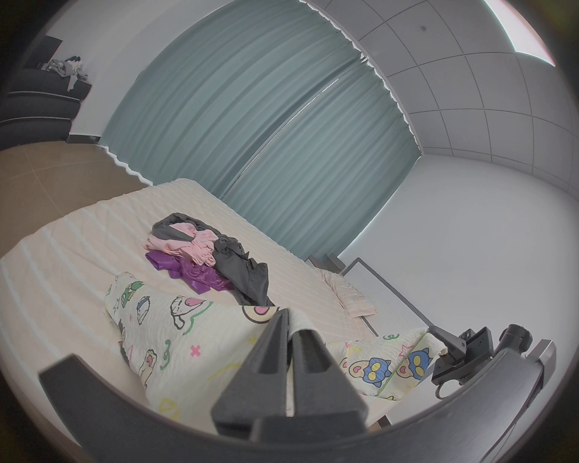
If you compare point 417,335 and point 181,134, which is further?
point 181,134

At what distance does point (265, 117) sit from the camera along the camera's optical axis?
130.2cm

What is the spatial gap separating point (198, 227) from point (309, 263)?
168.2 cm

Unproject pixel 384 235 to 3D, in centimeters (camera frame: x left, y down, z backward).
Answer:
(-123.1, 5.7, -181.1)

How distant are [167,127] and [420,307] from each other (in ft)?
9.520

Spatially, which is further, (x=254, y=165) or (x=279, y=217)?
(x=279, y=217)

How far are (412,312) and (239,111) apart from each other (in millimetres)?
2453

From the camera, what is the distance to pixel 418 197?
1.674 metres

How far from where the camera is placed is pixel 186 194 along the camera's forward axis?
846 millimetres

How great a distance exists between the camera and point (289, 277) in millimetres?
1016

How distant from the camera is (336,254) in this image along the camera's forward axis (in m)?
2.188

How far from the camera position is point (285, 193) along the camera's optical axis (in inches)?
65.12

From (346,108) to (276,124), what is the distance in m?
0.844

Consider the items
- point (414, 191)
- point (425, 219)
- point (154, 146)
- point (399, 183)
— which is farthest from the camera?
point (399, 183)

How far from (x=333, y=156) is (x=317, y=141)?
253 mm

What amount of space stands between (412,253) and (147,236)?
206.0 cm

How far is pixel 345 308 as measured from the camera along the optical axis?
4.073ft

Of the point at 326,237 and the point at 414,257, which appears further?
the point at 326,237

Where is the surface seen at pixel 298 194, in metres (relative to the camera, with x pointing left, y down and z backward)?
(-0.112, -0.401, -1.700)

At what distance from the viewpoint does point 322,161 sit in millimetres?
1617

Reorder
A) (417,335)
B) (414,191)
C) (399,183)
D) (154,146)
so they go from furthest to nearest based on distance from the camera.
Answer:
1. (399,183)
2. (414,191)
3. (154,146)
4. (417,335)

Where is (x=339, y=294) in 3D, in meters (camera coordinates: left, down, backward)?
(-0.483, 0.597, -1.383)

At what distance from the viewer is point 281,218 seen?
1752mm
